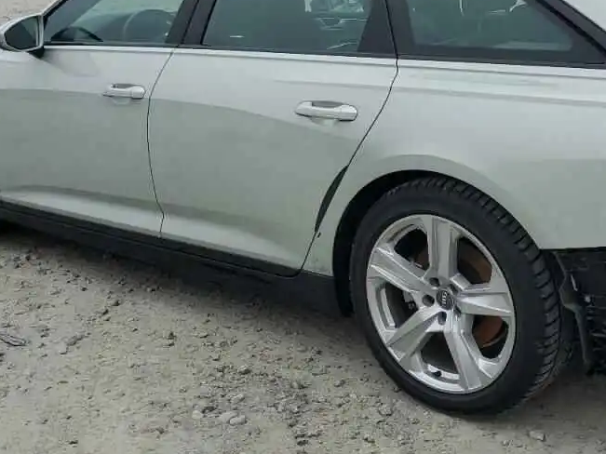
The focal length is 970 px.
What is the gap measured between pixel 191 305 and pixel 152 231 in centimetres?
44

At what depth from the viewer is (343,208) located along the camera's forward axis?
3.36 m

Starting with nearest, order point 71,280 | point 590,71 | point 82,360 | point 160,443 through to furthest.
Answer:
point 590,71, point 160,443, point 82,360, point 71,280

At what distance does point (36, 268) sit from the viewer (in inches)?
192

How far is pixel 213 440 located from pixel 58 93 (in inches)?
72.7

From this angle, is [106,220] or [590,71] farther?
[106,220]

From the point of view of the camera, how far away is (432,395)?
3285 millimetres

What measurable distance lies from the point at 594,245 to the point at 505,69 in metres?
0.63

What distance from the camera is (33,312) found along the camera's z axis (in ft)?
14.4

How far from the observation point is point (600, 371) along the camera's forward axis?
297cm

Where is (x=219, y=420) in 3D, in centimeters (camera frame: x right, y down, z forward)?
(-28, 66, 340)

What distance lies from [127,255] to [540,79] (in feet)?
7.02

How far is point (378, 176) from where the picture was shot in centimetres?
320

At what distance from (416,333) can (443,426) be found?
32cm

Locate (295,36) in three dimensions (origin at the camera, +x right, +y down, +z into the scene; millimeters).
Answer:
(-27, -708, 3589)

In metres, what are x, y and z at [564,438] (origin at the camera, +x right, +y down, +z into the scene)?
(0.85, 0.69, 3.14)

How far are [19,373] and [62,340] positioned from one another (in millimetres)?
294

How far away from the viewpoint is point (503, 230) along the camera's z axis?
2.91m

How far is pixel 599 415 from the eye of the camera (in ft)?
10.7

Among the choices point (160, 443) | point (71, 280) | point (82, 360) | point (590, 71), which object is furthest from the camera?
point (71, 280)

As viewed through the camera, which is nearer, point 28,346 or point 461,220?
point 461,220

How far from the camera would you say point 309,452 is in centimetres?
317

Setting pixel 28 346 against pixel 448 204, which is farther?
pixel 28 346
